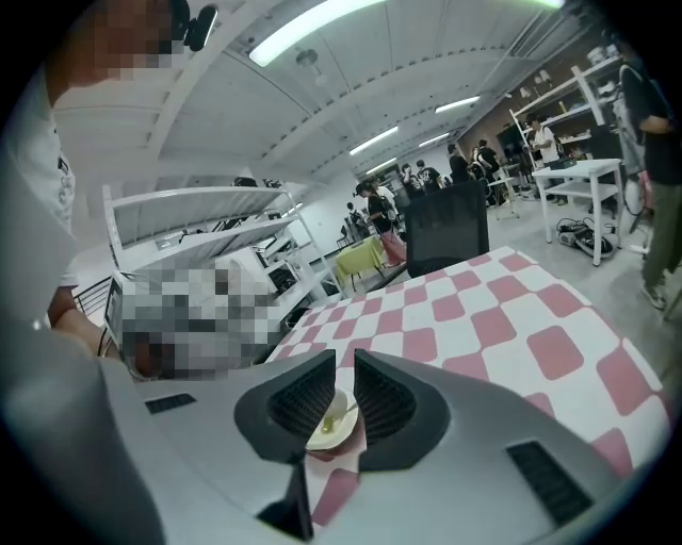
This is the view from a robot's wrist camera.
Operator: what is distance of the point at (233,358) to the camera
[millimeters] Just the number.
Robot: 117
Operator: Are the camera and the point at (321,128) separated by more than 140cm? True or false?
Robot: True.
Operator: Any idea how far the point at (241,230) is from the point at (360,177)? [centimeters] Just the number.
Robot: 526.9
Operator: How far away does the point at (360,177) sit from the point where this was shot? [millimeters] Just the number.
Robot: 5261
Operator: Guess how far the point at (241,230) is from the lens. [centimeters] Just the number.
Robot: 123.6
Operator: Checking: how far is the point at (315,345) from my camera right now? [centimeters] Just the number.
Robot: 43.8
